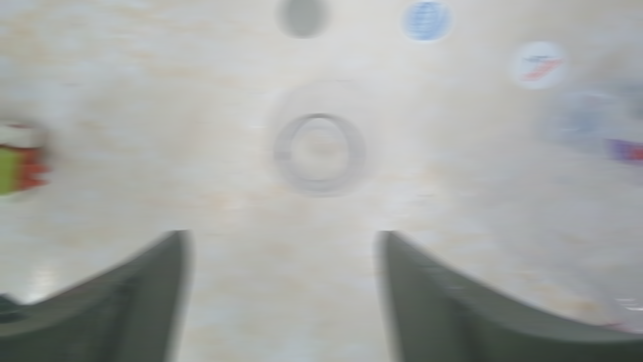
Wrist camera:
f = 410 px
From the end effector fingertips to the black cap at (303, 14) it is 0.181m.
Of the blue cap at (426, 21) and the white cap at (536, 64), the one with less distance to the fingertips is the blue cap.
